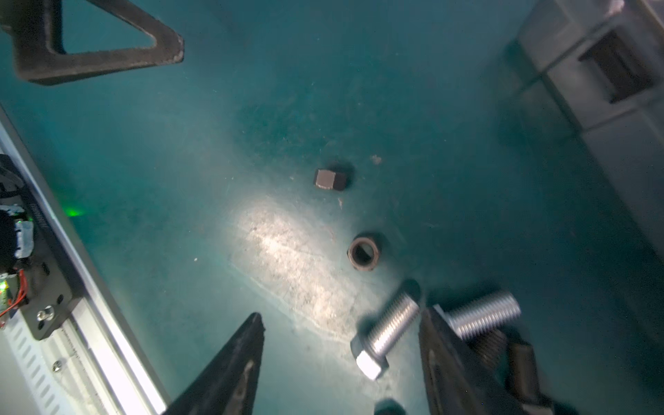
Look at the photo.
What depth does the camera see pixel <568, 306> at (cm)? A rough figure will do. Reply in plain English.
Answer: Its depth is about 14 cm.
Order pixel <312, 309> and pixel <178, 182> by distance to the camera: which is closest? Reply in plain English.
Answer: Pretty sure it's pixel <312, 309>.
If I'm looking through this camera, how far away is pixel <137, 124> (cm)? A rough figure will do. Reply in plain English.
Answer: Maybe 22 cm.
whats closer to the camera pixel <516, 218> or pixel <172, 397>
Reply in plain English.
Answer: The nearer one is pixel <516, 218>.
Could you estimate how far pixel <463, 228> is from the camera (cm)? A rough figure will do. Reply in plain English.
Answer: Approximately 15 cm.
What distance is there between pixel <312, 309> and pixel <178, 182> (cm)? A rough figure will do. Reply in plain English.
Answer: Best guess: 16 cm.
